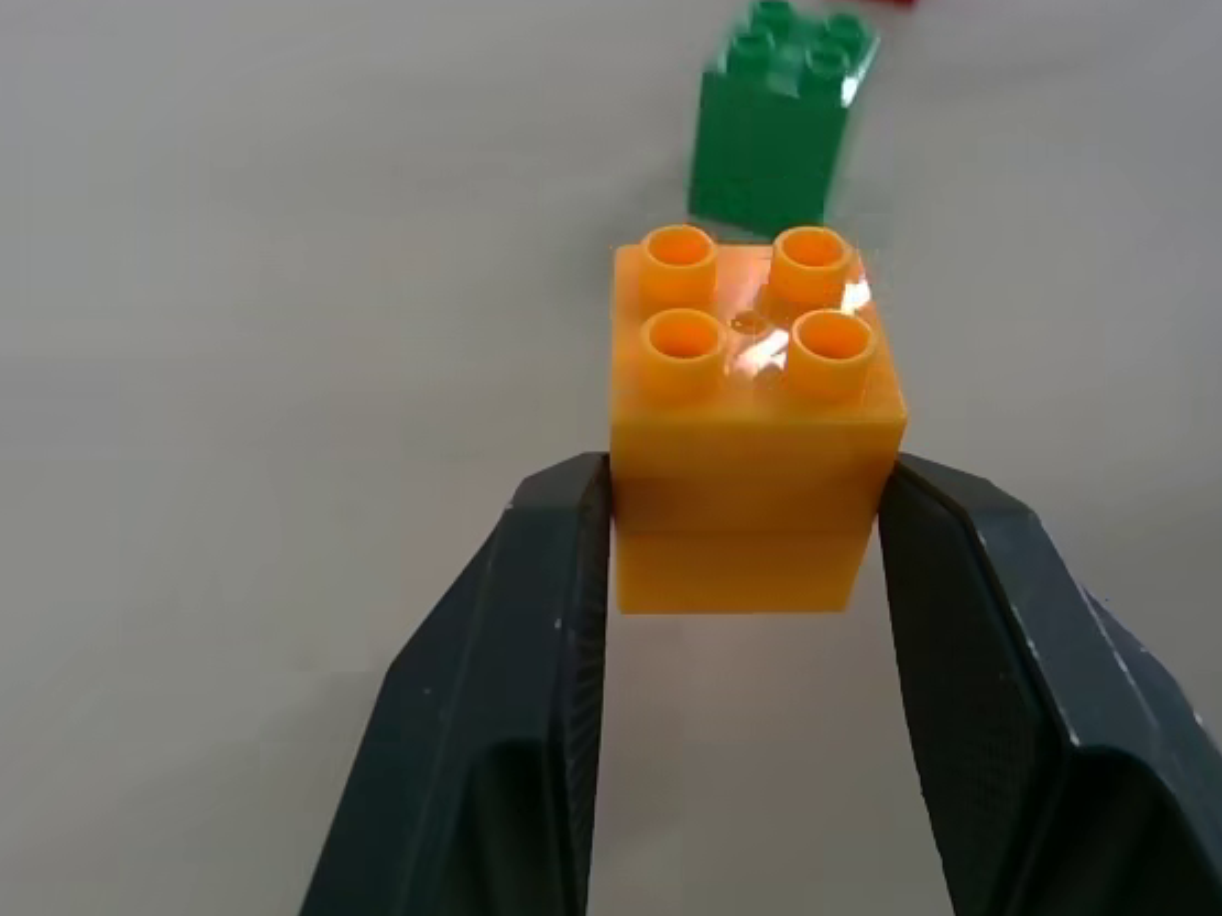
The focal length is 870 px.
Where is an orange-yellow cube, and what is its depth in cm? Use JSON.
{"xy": [756, 421], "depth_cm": 9.1}
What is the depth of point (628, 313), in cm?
10.2
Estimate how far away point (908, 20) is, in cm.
25.5
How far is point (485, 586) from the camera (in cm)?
7.0
